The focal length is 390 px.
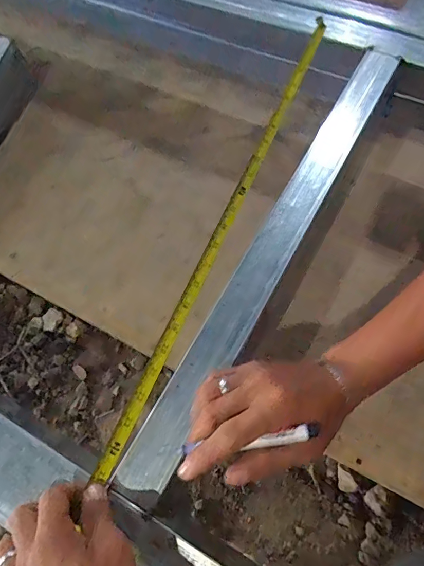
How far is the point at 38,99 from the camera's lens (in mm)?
851

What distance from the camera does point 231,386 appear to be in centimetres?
32.3

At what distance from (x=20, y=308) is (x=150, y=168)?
0.332 m

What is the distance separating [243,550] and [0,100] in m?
0.901

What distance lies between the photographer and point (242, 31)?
2.117 feet

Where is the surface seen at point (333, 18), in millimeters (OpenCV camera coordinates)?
(174, -378, 577)

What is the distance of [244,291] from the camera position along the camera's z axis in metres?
0.436

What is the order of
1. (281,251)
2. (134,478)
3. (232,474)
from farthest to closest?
(281,251) > (134,478) > (232,474)

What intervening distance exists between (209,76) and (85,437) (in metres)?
0.688

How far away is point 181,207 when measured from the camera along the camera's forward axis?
67.3cm

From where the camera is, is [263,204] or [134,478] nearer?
[134,478]

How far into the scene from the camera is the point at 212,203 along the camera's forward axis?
0.675 meters

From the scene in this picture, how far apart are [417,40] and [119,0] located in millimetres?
527

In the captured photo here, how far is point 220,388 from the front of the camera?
0.327 m

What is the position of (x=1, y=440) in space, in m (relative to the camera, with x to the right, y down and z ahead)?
(-0.207, 0.155, 0.392)

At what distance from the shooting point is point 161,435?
1.242 ft

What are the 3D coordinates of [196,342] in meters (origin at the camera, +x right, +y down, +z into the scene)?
(-0.016, 0.061, 0.403)

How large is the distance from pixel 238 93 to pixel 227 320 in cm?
55.7

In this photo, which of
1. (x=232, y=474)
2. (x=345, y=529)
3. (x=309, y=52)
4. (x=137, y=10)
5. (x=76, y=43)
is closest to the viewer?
(x=232, y=474)

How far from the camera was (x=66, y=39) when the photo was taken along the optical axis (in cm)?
93.8

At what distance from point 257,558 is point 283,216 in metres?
0.438

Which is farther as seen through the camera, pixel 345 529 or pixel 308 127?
pixel 308 127

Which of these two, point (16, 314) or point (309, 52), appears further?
point (16, 314)
